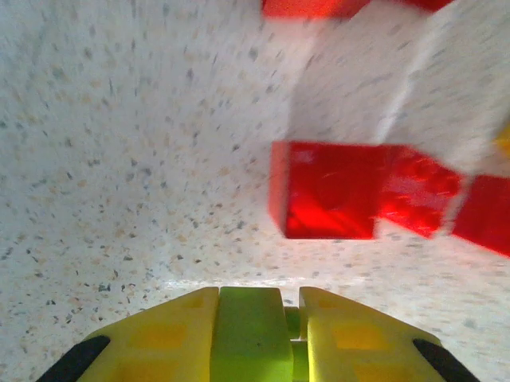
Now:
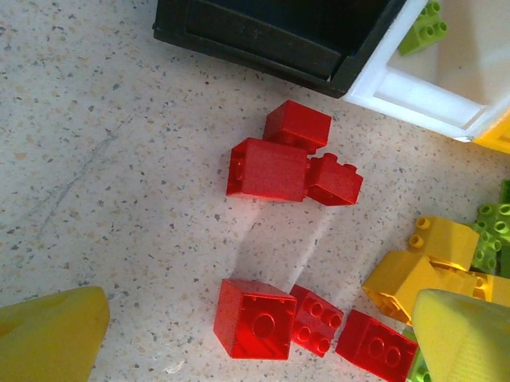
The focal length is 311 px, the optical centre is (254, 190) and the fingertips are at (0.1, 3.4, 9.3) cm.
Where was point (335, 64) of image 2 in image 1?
out of view
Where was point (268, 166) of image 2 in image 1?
out of view
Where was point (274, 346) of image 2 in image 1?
[351, 221]
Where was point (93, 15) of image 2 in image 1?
out of view
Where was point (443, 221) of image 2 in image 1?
out of view
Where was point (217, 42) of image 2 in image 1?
out of view
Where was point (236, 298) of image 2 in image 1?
[286, 155]
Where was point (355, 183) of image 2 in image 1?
out of view
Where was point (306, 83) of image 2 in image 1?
out of view
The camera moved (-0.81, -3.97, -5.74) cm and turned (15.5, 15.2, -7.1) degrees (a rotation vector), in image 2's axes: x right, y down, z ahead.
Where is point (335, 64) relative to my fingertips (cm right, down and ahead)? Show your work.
Match in image 1: out of view, so can't triangulate
Depth ≈ 18.5 cm
Right of the camera = (x − centre x) × depth ÷ focal length = (335 − 254) × 18.5 ÷ 311 = 4.8 cm
Down from the camera = (y − centre y) × depth ÷ focal length = (64 − 190) × 18.5 ÷ 311 = -7.5 cm
Offset = (right, down, depth) − fingertips = (4.8, -7.5, 18.5) − (0.1, 3.4, 9.3) = (4.7, -10.9, 9.2) cm
Is that point where the fingertips would close? no
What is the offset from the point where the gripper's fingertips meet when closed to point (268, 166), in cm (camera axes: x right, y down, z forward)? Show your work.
Match in image 1: out of view, so can't triangulate
Depth ≈ 17.5 cm
Right of the camera = (x − centre x) × depth ÷ focal length = (268 − 254) × 17.5 ÷ 311 = 0.8 cm
Down from the camera = (y − centre y) × depth ÷ focal length = (166 − 190) × 17.5 ÷ 311 = -1.4 cm
Offset = (right, down, depth) − fingertips = (0.8, -1.4, 17.5) − (0.1, 3.4, 9.3) = (0.7, -4.8, 8.2) cm
Is that point where the fingertips would close? no
